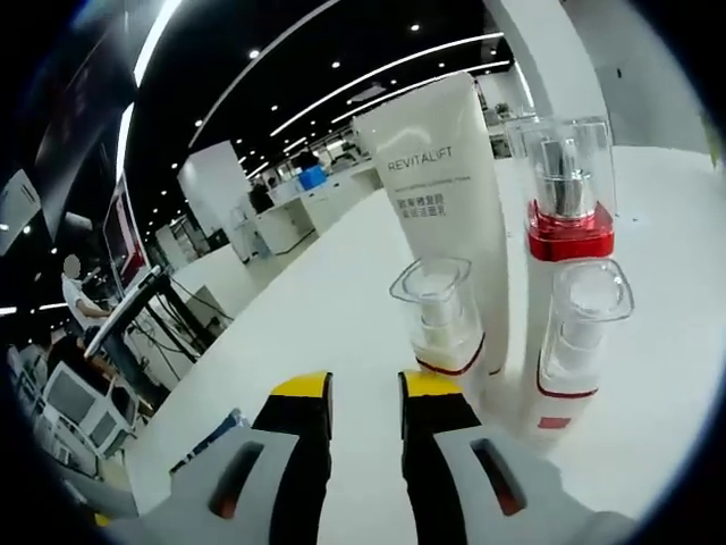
1. Quick one: depth of the surface at (x=444, y=382)? Answer in centimetres. Format: JSON
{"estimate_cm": 9.2}
2. Find the distance between the surface at (x=444, y=382) and the surface at (x=222, y=239). Answer in centimetres. Format: JSON
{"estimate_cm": 483.2}
3. How far back from the lens is the surface at (x=382, y=286)? Answer in centimetres. Format: JSON
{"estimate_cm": 33.4}
4. The surface at (x=472, y=112): more than 20 cm from the lens or not? Format: JSON
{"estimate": false}
